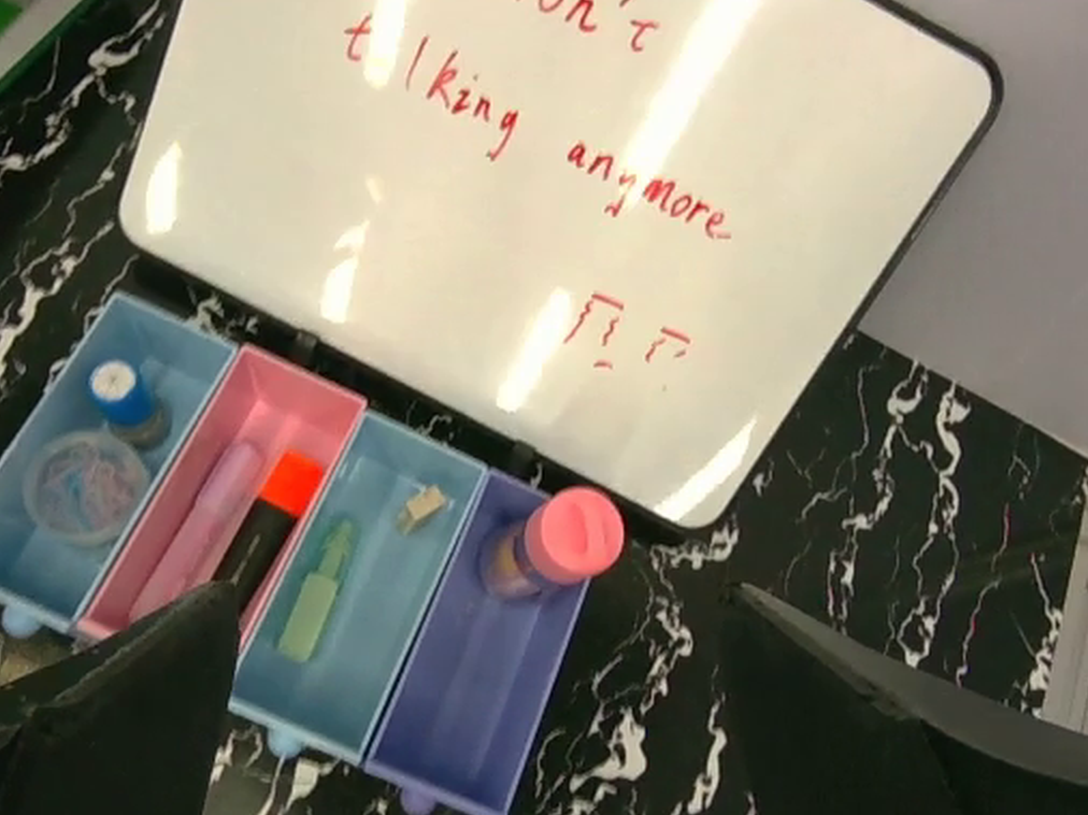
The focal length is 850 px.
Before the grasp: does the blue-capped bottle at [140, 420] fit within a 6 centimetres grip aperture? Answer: yes
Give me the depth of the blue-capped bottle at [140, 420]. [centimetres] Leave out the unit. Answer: 46.1
